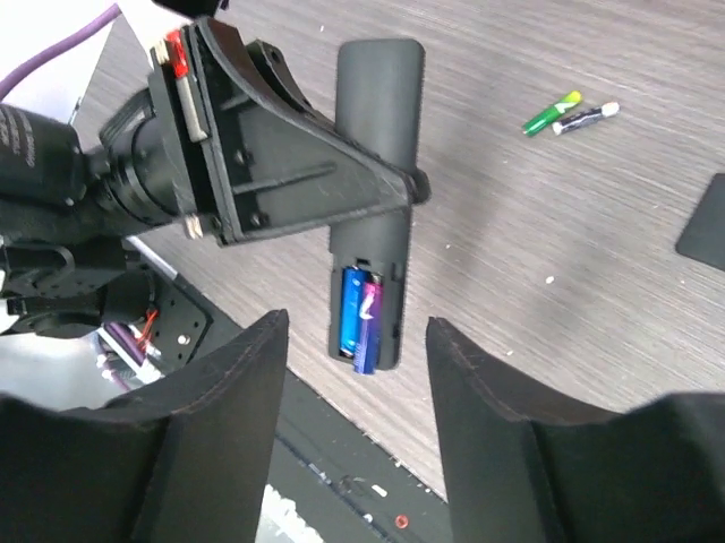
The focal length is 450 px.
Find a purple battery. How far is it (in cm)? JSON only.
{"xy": [370, 308], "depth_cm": 20.7}
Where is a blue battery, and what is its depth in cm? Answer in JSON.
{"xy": [354, 277], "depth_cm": 20.8}
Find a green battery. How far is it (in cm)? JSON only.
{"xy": [572, 98], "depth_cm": 31.1}
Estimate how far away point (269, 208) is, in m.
0.209
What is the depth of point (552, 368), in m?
0.321
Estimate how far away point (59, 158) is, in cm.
21.5
